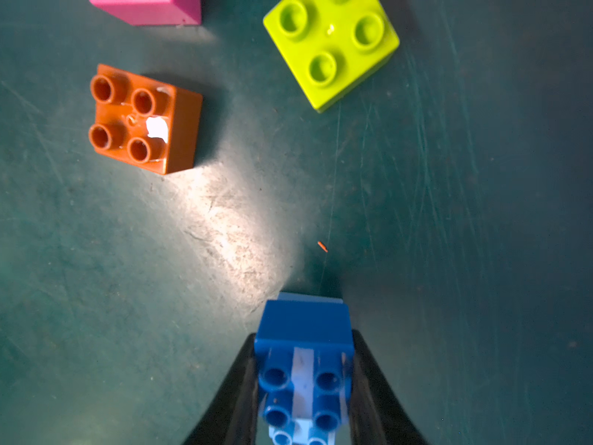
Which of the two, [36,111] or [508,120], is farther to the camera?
[36,111]

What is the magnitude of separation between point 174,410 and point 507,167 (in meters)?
0.208

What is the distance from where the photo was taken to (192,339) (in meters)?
0.137

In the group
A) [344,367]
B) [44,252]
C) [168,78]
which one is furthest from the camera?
[44,252]

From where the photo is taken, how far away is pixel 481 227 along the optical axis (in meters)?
0.102

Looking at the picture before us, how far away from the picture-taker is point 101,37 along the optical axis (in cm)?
10.3

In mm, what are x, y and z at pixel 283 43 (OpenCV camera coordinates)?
(-4, -52, 77)

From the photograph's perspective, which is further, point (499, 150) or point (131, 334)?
point (131, 334)

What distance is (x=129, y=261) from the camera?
0.130m

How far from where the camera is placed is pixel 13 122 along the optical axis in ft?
0.388

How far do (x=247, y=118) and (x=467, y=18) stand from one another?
8.6cm

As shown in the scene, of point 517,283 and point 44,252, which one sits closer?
point 517,283

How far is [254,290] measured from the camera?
0.124m

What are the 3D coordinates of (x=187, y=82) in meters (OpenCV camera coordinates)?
(-0.045, -0.054, 0.102)

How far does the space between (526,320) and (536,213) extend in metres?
0.045

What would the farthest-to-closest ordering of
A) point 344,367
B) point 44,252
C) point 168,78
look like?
point 44,252
point 168,78
point 344,367

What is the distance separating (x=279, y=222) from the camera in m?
0.113

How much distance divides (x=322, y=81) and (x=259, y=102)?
0.032m

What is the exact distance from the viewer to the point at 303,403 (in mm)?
84

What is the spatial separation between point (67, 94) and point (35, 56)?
0.063ft

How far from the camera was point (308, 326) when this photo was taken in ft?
0.288

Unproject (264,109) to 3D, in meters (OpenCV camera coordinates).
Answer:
(-0.013, -0.043, 0.101)
